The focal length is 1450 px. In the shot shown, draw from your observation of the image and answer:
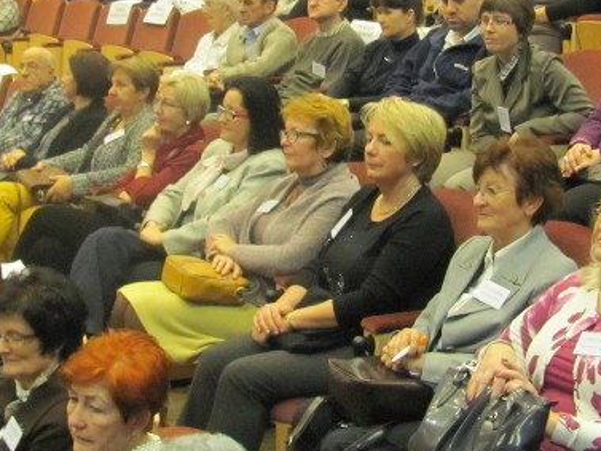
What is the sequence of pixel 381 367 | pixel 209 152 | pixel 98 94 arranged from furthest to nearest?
1. pixel 98 94
2. pixel 209 152
3. pixel 381 367

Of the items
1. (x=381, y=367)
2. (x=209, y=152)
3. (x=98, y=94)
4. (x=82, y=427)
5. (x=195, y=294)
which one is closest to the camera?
(x=82, y=427)

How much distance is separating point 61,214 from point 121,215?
0.18m

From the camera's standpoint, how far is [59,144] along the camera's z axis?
5265 mm

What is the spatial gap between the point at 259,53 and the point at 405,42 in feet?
2.43

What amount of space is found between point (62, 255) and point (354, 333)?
1289 mm

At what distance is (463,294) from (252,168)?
1.22 m

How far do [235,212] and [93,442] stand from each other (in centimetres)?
156

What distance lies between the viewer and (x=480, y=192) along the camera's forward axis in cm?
300

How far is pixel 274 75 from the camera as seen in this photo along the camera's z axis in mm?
5557

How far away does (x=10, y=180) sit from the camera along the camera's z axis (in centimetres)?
487

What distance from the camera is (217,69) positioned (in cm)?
575

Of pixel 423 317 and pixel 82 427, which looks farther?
pixel 423 317

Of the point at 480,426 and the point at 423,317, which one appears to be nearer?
the point at 480,426

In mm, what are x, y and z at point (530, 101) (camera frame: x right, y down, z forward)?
(681, -368, 4274)

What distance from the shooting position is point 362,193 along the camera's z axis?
3.58m

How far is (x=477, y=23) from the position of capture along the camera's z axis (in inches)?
188

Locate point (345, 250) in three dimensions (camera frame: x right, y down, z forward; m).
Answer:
(0.11, 0.06, 3.46)

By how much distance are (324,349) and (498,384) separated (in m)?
0.88

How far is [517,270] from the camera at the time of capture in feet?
9.74

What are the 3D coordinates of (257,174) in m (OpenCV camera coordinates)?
(-0.12, -0.14, 4.10)

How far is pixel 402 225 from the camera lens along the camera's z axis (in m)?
3.35

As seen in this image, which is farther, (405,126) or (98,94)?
(98,94)
